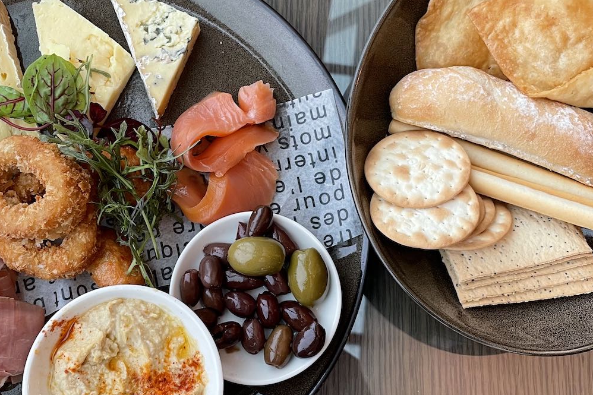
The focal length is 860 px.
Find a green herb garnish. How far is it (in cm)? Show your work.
Location: (97, 149)
Edge pixels: (27, 68), (160, 253)
Span in the image = sqrt((160 - 27)**2 + (253 - 68)**2) = 228 px
Real span ~ 12.6 cm
Depth = focal length * real span / span in the image = 860 * 12.6 / 228 = 47.5 cm
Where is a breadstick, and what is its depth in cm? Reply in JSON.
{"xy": [524, 171], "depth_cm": 44.6}
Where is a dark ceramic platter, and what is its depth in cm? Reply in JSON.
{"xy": [208, 66], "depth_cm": 49.9}
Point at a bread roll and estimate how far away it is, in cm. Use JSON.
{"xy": [509, 122], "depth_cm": 43.4}
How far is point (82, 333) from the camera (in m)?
0.44
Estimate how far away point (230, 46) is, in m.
0.50
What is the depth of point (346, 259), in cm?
47.7
